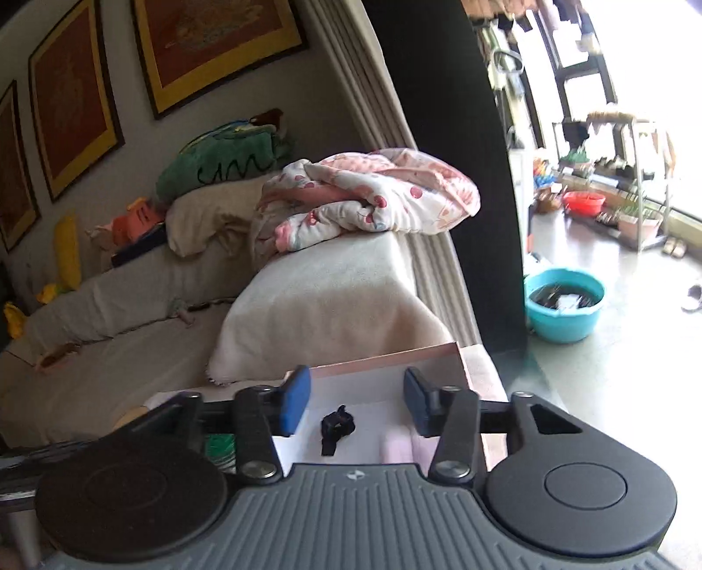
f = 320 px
Can you tell how far the pink blanket near (373, 193) is from the camera (centimeters)?
50.7cm
Say whether pixel (174, 350) sits closer to the lens than pixel (200, 315) does. Return a boolean.
true
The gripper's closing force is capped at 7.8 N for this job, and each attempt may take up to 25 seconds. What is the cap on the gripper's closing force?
The closing force is capped at 7.8 N.
How far away does pixel (161, 220) sit from the point where this was shot (centimeters)?
111.0cm
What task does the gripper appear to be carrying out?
It seems to be handling or sorting small items in an open box.
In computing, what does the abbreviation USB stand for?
Universal Serial Bus
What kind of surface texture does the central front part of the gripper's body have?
It has a ribbed surface with parallel ridges.
Checking: how far is the pink blanket near (373, 193) from pixel (161, 220) (centimeters)?
100.7cm
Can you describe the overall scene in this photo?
A dark gripper with two jaws is in the foreground of a home, in front of an open box with a few small items in it. Behind it is a covered sofa piled with bedding and other things, beneath framed pictures. To the right is a bright area with a basin on the floor, a shelf and hanging laundry.
